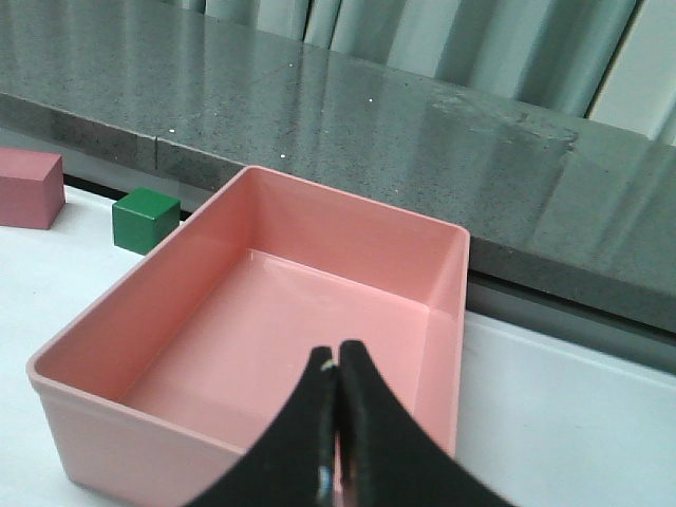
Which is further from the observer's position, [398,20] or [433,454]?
[398,20]

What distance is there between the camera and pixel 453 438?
291 millimetres

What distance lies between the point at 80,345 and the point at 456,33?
0.966 m

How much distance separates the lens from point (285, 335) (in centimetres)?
47.7

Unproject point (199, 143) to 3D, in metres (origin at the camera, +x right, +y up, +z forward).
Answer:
(-0.159, 0.110, 0.576)

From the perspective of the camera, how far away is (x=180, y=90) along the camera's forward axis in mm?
714

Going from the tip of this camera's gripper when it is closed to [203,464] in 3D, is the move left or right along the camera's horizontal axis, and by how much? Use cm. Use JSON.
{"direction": "left", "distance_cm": 7.5}

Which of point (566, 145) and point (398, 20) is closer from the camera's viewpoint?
point (566, 145)

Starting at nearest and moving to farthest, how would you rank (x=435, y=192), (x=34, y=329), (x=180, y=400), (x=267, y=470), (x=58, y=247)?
(x=267, y=470) → (x=180, y=400) → (x=34, y=329) → (x=58, y=247) → (x=435, y=192)

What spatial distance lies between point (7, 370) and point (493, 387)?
40.7 cm

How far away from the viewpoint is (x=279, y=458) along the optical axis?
0.072 m

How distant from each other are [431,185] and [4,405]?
45.8 cm

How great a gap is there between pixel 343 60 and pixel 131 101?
51.7 centimetres

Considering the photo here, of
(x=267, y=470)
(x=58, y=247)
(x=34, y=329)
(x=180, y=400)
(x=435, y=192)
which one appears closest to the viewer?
(x=267, y=470)

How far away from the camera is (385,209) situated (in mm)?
515

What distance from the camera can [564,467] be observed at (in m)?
0.421

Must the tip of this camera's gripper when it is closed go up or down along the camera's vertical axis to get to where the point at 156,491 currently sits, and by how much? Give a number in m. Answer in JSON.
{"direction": "down", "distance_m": 0.116}

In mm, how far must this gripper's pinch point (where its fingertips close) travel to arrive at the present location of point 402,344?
389

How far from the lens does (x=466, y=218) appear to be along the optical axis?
0.554 metres

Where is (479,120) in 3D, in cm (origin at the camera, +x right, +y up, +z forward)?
(23.0, 20.4, 87.1)

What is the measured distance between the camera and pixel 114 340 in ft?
1.187

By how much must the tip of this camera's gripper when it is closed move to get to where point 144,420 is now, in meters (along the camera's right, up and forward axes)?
(-0.104, -0.062, 0.156)

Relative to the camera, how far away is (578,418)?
468 mm

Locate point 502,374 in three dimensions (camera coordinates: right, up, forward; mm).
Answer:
(154, -127, 498)

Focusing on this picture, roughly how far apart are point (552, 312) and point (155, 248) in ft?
1.311

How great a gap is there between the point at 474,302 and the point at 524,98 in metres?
0.668

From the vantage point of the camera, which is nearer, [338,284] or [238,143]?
[338,284]
